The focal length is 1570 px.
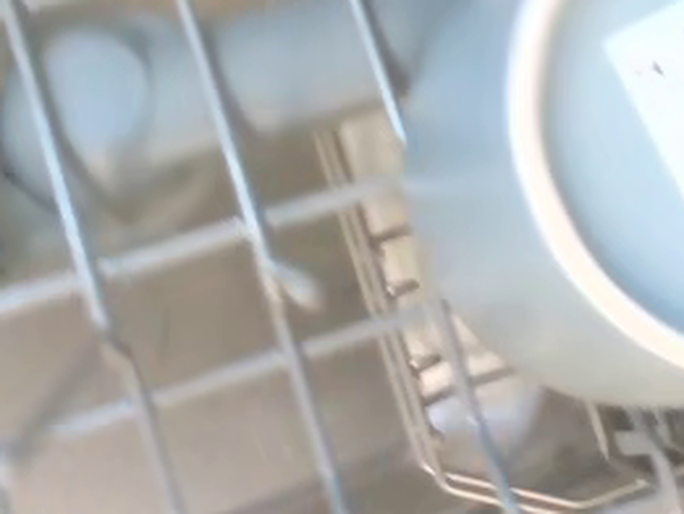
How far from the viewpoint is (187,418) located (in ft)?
2.010

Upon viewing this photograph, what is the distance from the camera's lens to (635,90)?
0.203m

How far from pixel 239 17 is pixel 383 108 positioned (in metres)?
0.034

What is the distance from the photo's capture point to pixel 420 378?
0.628 m

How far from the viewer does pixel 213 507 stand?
615 millimetres

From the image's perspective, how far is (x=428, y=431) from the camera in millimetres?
614

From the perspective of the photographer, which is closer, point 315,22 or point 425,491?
point 315,22

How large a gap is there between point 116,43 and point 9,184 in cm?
3.6

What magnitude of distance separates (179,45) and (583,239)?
0.441 feet

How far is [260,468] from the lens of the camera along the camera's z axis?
61.8 centimetres

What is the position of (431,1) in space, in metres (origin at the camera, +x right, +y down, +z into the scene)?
(0.017, -0.050, 0.306)

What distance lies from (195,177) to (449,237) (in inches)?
2.94

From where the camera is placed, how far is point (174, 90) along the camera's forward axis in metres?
0.307

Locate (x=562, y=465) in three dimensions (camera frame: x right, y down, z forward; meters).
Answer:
(0.088, 0.084, 0.626)

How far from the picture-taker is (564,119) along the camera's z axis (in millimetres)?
202

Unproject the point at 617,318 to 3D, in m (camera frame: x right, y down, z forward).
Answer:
(0.035, 0.008, 0.196)

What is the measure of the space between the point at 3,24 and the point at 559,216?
155 mm

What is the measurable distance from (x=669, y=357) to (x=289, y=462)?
434 mm

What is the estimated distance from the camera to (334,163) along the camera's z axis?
607mm
